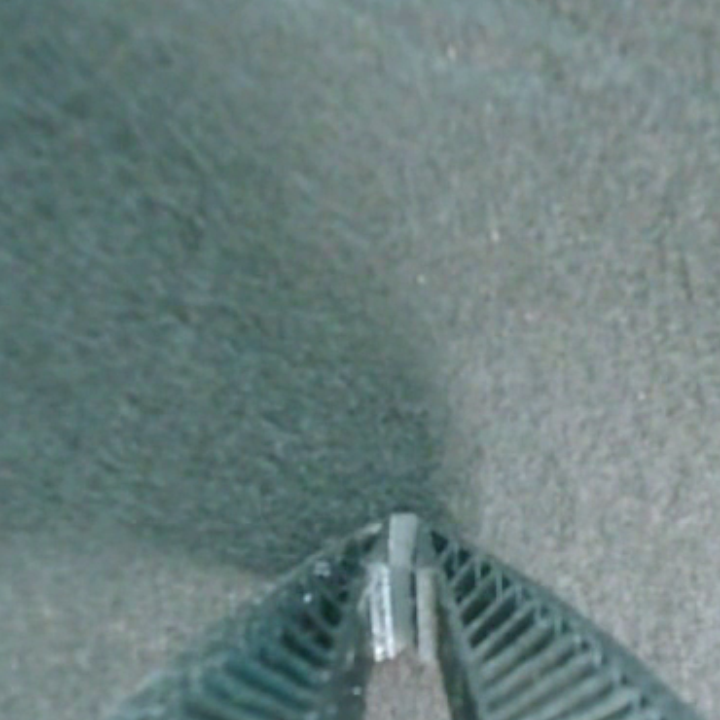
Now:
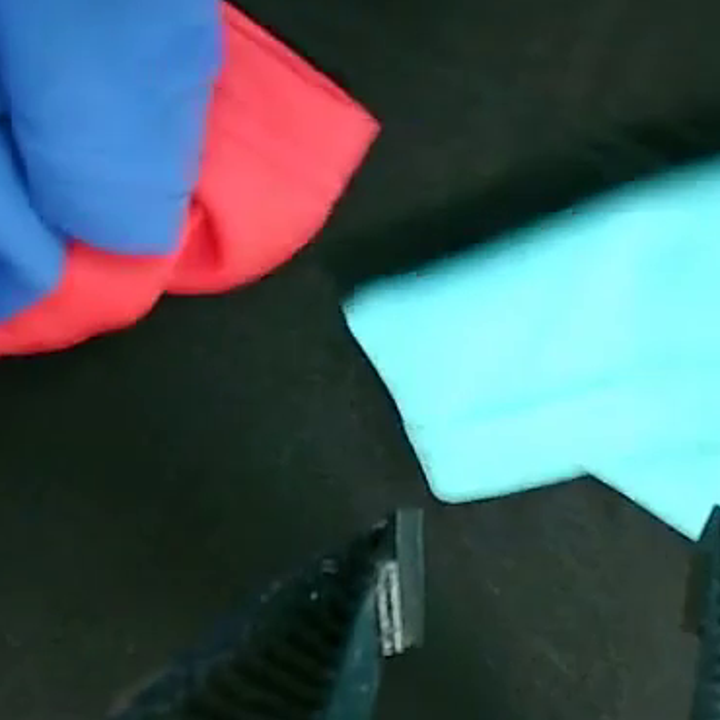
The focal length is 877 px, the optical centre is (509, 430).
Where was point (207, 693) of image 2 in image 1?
on the gripper
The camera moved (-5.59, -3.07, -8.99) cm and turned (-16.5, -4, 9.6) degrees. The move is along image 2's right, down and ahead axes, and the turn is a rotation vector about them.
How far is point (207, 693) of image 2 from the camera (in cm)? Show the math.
Match in image 1: it moves with the camera, so can't triangulate
Estimated depth ≈ 8.9 cm
